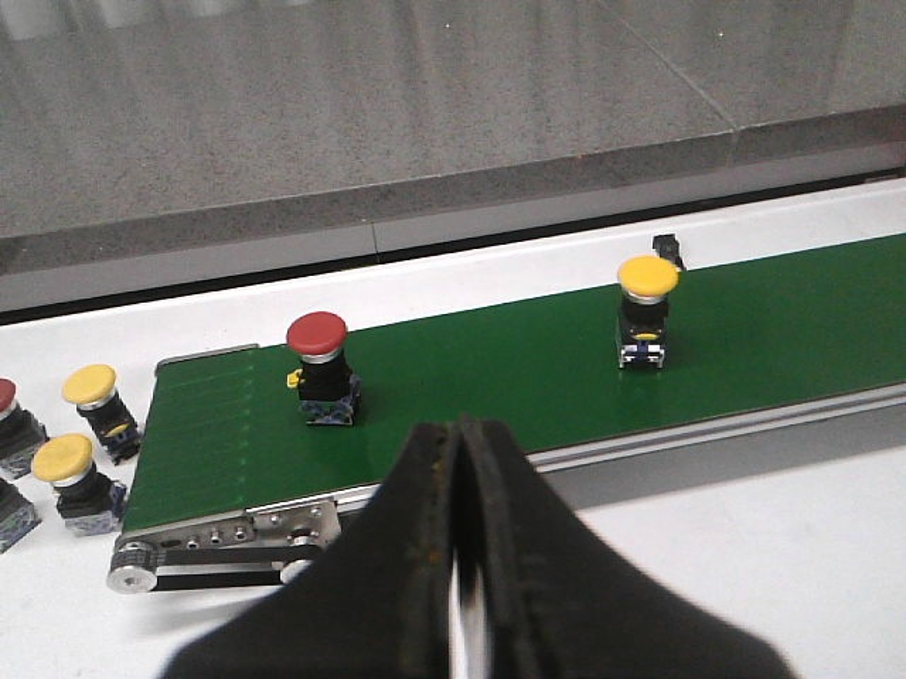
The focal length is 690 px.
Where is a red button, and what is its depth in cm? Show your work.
Location: (316, 333)
Endpoints: (288, 333), (346, 333)
Size in pixels = 346 - 288 = 58 px
Real size ≈ 3.7 cm
Distance from the camera = focal length × real size / size in pixels = 690 × 3.7 / 58 = 44.0 cm
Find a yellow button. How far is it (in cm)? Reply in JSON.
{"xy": [64, 456], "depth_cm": 46.2}
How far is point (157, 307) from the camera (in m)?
0.70
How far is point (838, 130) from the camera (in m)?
0.70
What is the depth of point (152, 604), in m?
0.46
